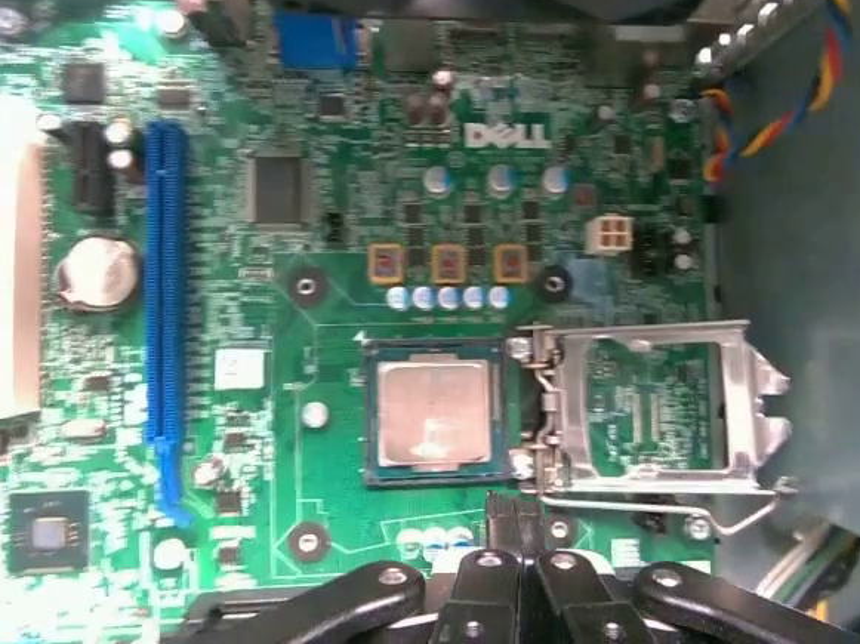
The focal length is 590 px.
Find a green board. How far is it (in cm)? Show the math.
Pixel: (293, 473)
Endpoints: (45, 319), (705, 319)
Size in pixels = 705 - 45 = 660 px
Actual size ≈ 19.8 cm
Distance from the camera = focal length · actual size / size in pixels = 590 · 19.8 / 660 = 17.7 cm
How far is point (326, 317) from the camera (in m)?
0.17
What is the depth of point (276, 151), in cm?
17.6
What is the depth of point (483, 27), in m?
0.18
